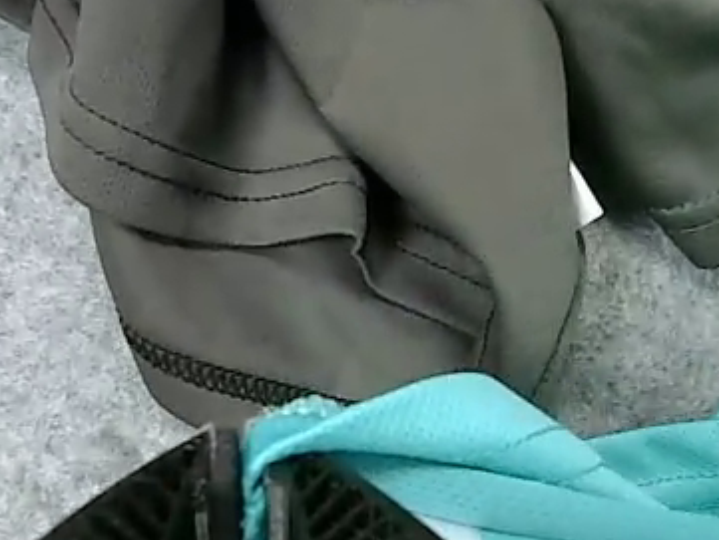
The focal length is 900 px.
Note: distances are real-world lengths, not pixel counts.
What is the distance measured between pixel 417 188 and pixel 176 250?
0.172 feet

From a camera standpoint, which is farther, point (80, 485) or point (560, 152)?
point (80, 485)

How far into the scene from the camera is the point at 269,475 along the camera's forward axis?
128 millimetres

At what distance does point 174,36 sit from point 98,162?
0.028m

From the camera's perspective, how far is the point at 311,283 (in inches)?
7.83

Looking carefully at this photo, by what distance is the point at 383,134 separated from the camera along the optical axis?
0.579ft

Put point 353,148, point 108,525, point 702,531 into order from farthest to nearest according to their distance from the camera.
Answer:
point 353,148, point 702,531, point 108,525

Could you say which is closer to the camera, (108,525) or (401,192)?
(108,525)

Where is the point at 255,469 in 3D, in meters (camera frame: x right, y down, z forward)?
(-0.015, 0.029, 0.129)

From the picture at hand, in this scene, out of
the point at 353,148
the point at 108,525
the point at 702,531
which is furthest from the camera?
the point at 353,148

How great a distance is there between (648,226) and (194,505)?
0.126m

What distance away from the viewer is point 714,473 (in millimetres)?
172

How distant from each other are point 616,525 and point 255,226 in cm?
9.4

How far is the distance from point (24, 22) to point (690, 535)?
0.178 meters

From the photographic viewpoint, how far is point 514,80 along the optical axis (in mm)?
169

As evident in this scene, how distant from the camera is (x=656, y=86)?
0.183m

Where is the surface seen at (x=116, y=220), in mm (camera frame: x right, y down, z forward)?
(-48, -10, 177)

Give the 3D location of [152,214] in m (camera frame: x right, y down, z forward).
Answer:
(-0.041, -0.011, 0.179)

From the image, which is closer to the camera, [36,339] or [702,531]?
[702,531]

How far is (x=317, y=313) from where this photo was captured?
198 millimetres

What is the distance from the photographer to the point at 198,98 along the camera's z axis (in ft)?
0.601

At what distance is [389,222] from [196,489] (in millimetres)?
94

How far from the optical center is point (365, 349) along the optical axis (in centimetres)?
19.8
